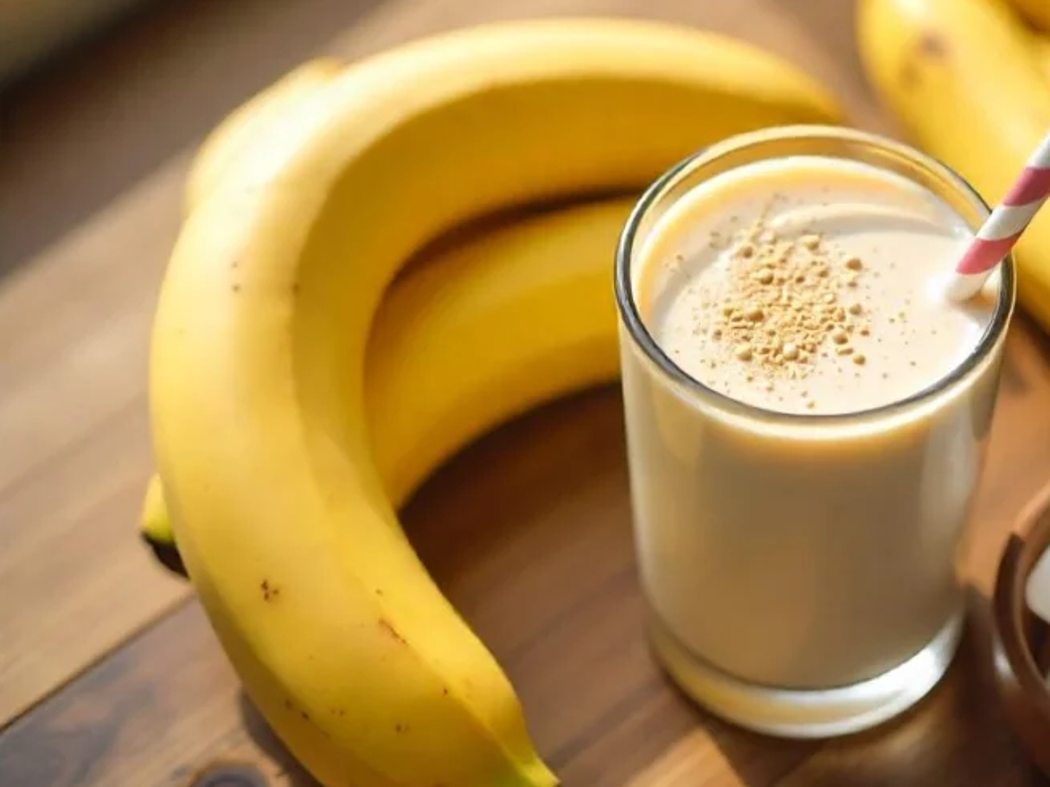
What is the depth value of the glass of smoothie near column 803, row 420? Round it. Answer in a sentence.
The depth is 47 cm.
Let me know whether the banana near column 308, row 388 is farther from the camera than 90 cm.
no
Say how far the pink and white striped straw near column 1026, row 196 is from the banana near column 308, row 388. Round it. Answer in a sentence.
I'd say 14 cm.
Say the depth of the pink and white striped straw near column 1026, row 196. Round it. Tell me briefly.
About 48 cm from the camera.
